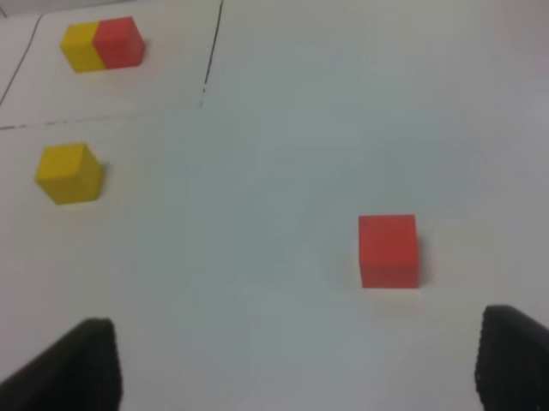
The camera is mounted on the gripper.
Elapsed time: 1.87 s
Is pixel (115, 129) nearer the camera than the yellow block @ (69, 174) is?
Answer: No.
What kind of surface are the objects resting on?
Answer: They are on a smooth, pale surface with a few thin dark lines on it.
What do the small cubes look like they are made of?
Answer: Possibly painted wood or plastic
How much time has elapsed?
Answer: The elapsed time is 1.87 seconds.
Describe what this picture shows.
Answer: Red and yellow blocks sit on a pale surface, with the dark tips of a gripper at the lower corners.
